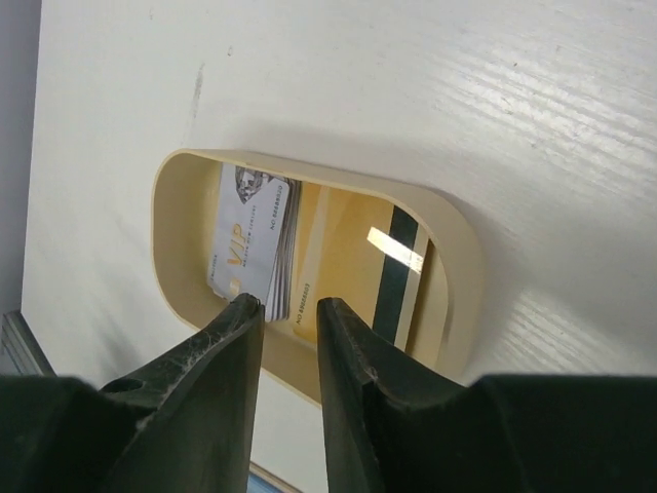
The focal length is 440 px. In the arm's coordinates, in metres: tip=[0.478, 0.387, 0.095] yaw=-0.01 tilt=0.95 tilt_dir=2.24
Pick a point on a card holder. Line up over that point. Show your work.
Card holder: at (358, 236)
Spot straight below the gripper: (391, 263)
Error right in the image: about -0.017 m
Error up in the image: about 0.011 m
Image right, in the arm's axes = (cos(yaw), sin(yaw)) = (cos(-0.01), sin(-0.01)) = (1.000, -0.010)
Image up, in the arm's axes = (-sin(yaw), cos(yaw)) = (0.010, 1.000)
Move = error right * image right + error up * image up = -0.017 * (1.000, -0.010) + 0.011 * (0.010, 1.000) = (-0.017, 0.011) m
Goal = tip + move = (0.478, 0.387) + (-0.017, 0.011) = (0.461, 0.398) m
Length of the move = sqrt((-0.017)^2 + 0.011^2) = 0.02025 m
Lined up before the move (within 0.02 m)? 0.02025 >= 0.02, so no
